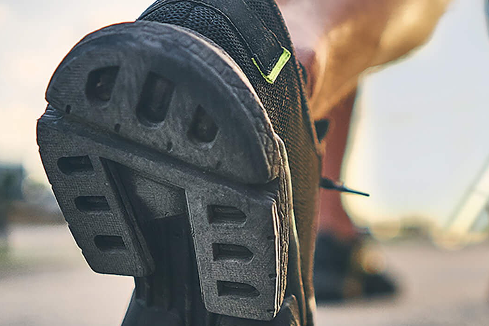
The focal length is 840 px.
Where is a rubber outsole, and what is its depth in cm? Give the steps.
Location: (170, 170)
Edge pixels: (91, 34), (256, 318)
Span in the image = sqrt((256 - 91)^2 + (318 - 34)^2) = 328 px
True span: about 12.5 cm
Depth = focal length * true span / span in the image = 840 * 12.5 / 328 = 32.0 cm
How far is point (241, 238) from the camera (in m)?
0.319
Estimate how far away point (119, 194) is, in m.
0.330
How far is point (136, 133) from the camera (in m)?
0.319
